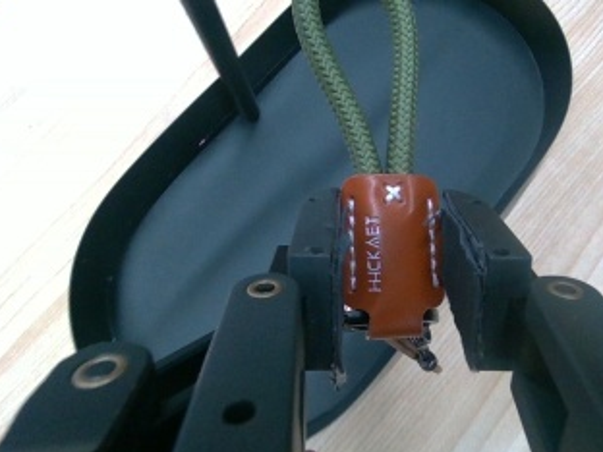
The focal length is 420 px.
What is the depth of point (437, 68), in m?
0.25
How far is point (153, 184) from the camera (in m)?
0.22
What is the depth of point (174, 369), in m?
0.07
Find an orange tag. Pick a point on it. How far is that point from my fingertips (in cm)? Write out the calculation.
Where the fingertips would meet: at (384, 213), depth: about 10.8 cm
Orange tag: at (391, 265), depth: about 9.7 cm
Forward = object depth - fingertip depth = 9.7 - 10.8 = -1.1 cm
Right of the fingertips: about 0.1 cm
Down from the fingertips: about 1.2 cm
Total distance = sqrt(forward^2 + right^2 + down^2) = sqrt((-1.1)^2 + 0.1^2 + 1.2^2) = 1.6 cm
